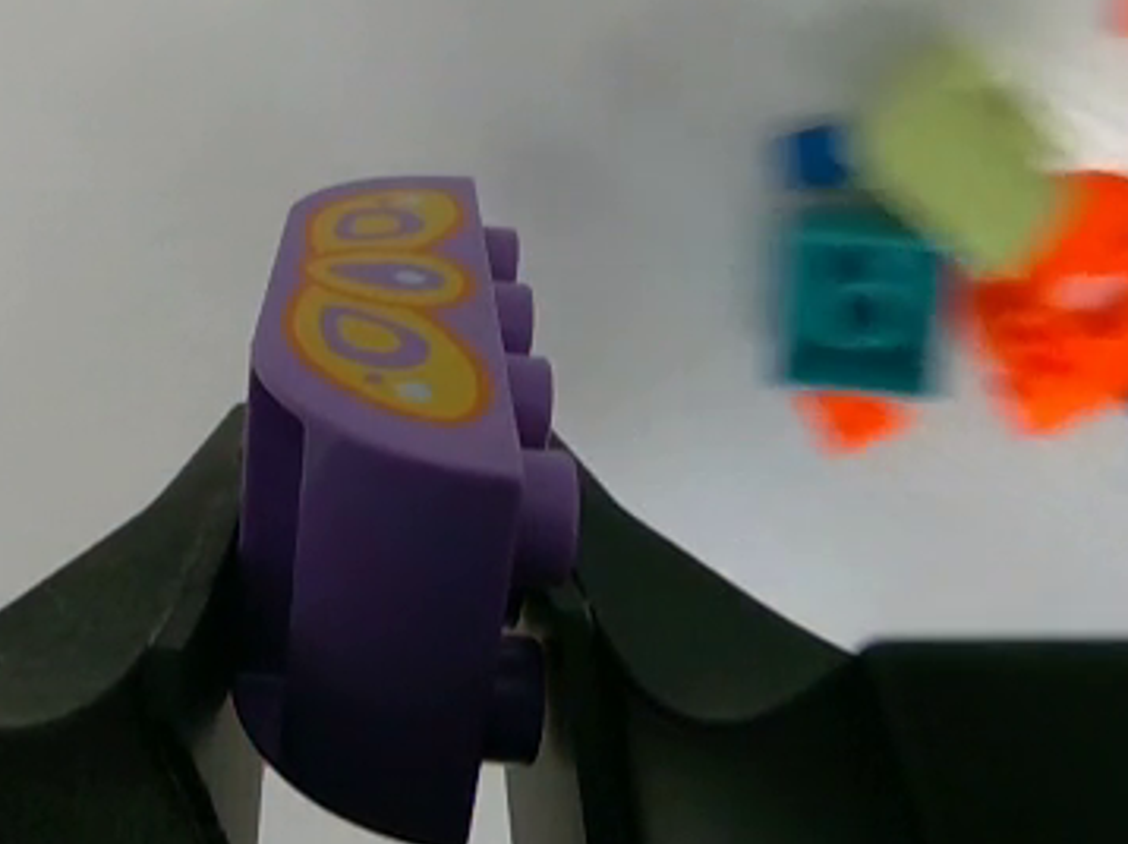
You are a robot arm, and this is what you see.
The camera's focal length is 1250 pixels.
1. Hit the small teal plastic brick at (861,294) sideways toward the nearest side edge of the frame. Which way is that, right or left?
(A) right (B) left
A
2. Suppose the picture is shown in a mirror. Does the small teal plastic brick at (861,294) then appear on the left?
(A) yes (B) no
A
